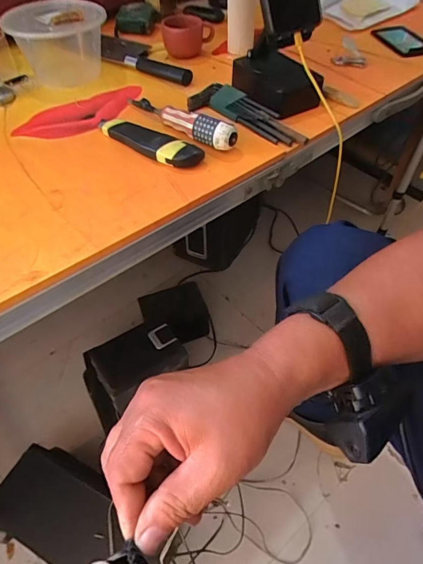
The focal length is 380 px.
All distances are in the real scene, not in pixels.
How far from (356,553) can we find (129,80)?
2.795ft

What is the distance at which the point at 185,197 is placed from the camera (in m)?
0.408

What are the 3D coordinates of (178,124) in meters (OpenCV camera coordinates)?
(-0.041, -0.196, 0.473)

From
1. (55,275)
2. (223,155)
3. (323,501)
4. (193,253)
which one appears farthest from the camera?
(193,253)

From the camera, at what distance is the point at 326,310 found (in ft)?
0.859

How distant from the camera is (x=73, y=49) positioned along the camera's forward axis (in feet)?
2.018

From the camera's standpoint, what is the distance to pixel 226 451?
0.690 ft

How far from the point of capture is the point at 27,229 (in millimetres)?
376

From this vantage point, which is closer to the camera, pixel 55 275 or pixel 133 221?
pixel 55 275

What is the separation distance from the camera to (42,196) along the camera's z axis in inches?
16.08

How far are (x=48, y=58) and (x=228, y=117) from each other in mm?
306

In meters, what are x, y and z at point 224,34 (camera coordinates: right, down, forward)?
(0.023, -0.414, 0.638)

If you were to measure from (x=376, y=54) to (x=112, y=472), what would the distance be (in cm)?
69.8

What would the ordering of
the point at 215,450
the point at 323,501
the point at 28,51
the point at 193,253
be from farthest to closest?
the point at 193,253 > the point at 323,501 > the point at 28,51 > the point at 215,450

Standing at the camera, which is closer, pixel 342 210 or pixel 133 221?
pixel 133 221

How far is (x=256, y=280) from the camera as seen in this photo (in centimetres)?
105.0

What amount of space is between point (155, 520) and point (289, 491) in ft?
1.886

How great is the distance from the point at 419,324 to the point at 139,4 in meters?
0.694

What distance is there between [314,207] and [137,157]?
0.934 m

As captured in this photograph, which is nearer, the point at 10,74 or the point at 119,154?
the point at 119,154

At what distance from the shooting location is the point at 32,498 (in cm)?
57.7

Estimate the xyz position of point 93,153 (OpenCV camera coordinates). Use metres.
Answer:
(-0.142, -0.155, 0.459)

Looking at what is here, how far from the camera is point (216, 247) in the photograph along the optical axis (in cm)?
103.9
